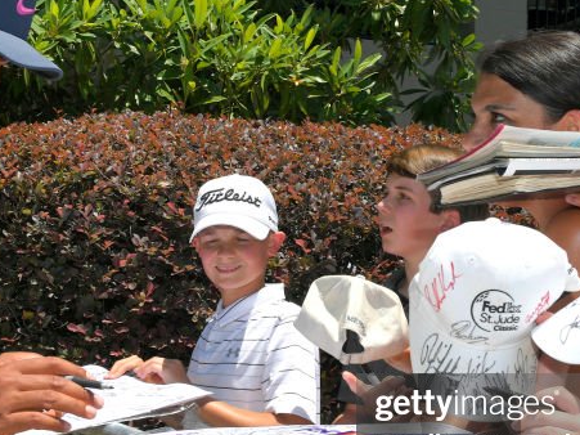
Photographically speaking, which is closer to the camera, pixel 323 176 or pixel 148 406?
pixel 148 406

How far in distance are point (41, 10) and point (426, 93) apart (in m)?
2.90

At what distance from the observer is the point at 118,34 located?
606cm

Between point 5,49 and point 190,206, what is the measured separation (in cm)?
204

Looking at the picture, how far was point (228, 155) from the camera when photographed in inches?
175

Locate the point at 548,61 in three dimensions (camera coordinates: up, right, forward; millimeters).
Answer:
(327, 542, 2543)

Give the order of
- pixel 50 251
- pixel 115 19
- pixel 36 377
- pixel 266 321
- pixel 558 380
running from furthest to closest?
pixel 115 19
pixel 50 251
pixel 266 321
pixel 36 377
pixel 558 380

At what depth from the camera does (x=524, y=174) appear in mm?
1818

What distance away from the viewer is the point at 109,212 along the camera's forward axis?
4.27 m

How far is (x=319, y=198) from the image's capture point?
4402 mm

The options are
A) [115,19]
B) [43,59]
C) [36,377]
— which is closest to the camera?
[36,377]

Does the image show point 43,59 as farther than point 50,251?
No

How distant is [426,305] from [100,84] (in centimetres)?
471

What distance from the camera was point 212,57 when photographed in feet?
19.8

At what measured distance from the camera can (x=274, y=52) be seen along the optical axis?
6.06 metres

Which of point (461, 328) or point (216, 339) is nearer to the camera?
point (461, 328)

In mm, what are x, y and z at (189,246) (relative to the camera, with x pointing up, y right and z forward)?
(-105, -364, 4273)

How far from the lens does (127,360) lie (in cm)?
323

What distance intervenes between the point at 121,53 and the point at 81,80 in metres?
0.28

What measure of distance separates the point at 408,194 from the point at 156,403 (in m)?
1.03

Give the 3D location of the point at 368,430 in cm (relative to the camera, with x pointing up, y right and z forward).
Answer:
(-34, 13, 190)

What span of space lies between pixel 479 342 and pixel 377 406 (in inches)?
9.6

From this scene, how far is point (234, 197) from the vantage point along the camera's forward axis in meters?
3.52
